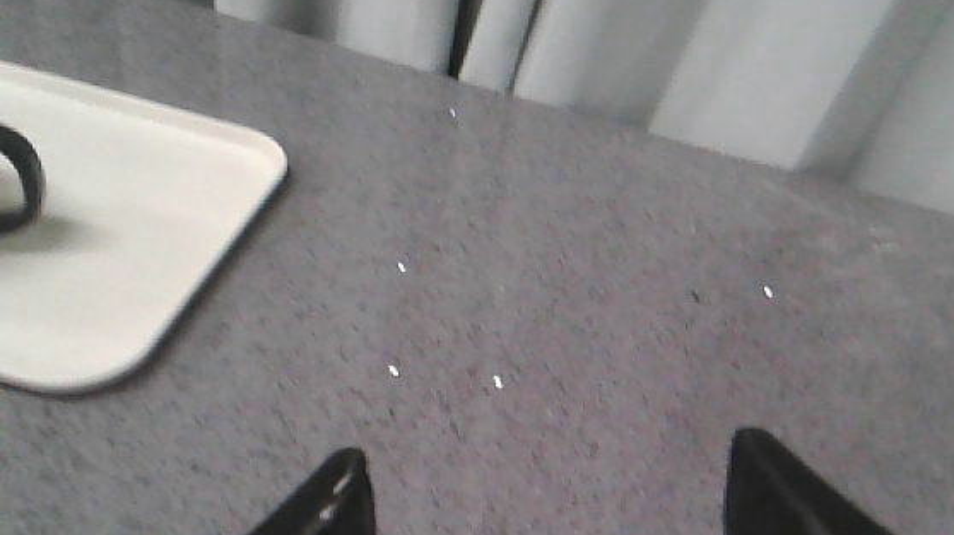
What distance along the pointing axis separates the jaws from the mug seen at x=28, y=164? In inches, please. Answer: 11.3 inches
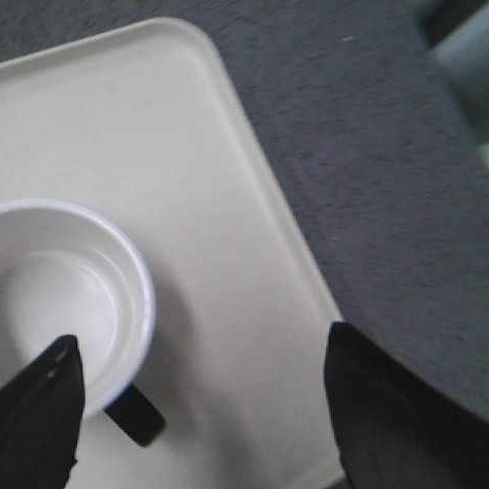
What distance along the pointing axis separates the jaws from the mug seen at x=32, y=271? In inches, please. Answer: 6.5 inches
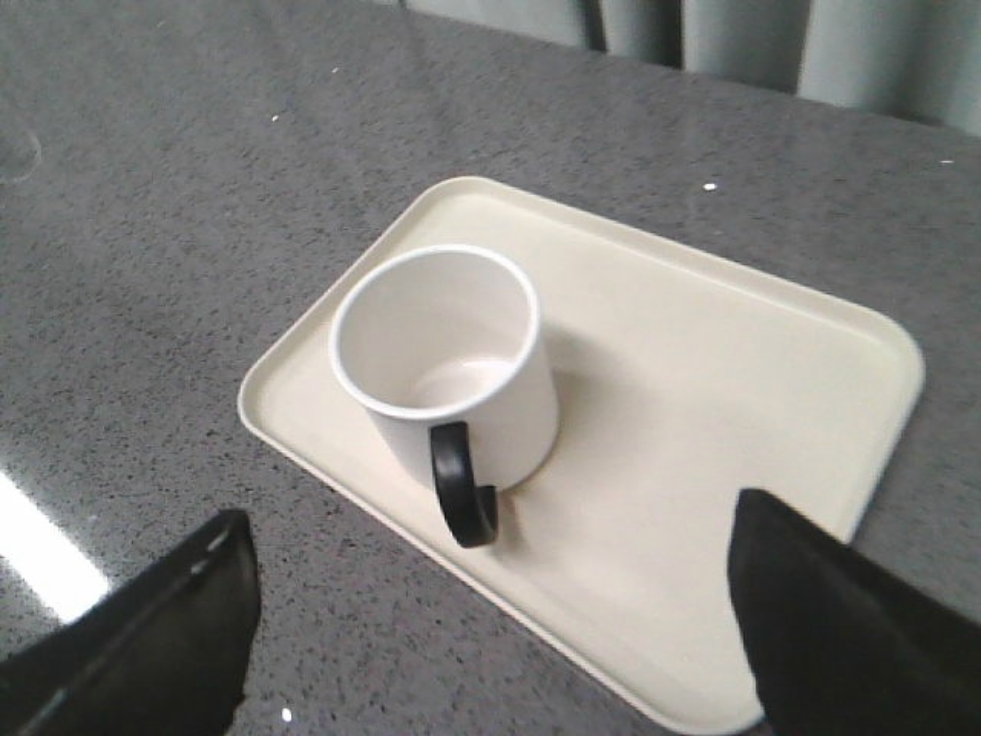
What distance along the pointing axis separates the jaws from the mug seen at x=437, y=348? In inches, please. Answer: 11.0 inches
